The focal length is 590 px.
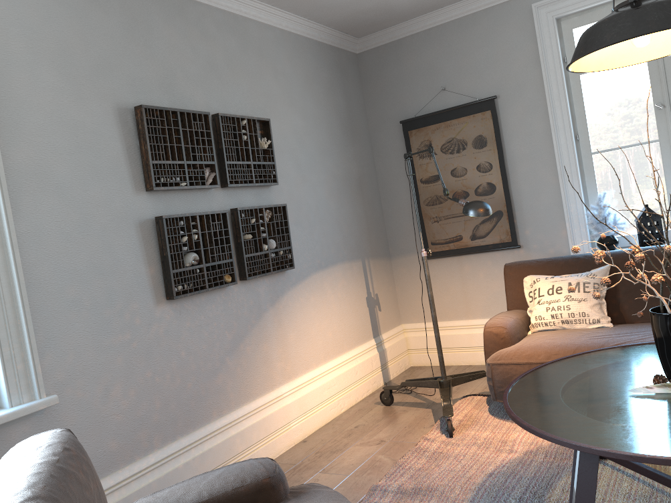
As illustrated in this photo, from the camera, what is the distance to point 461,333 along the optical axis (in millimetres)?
4719

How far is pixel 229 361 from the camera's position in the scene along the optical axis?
3.25 metres

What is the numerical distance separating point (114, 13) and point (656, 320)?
2.72m

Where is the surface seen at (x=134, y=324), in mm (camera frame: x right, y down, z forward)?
(-934, 340, 2754)

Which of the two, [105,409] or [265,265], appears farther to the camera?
[265,265]

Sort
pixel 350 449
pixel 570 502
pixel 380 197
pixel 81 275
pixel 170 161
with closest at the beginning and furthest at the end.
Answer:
pixel 570 502
pixel 81 275
pixel 170 161
pixel 350 449
pixel 380 197

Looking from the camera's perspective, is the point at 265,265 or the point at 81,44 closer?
the point at 81,44

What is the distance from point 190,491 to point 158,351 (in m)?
1.18

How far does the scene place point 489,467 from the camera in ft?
9.05

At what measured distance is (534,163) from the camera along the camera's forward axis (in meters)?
4.30

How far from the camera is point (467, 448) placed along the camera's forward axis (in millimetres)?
3020

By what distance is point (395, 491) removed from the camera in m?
2.64

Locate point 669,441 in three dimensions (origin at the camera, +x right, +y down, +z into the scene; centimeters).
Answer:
(94, 54, 167)

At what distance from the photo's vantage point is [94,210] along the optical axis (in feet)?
8.70

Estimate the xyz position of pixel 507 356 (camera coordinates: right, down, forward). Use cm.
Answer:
(94, 58, 326)

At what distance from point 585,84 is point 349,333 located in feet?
7.87

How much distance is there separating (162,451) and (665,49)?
2711 mm

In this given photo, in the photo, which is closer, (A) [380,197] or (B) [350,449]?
(B) [350,449]

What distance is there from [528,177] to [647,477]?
244 centimetres

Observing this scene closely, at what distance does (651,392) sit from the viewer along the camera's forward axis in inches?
81.4

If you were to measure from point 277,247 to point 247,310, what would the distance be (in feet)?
1.44

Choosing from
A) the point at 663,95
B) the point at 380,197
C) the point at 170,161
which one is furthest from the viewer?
the point at 380,197

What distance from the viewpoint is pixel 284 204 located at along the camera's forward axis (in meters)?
3.71
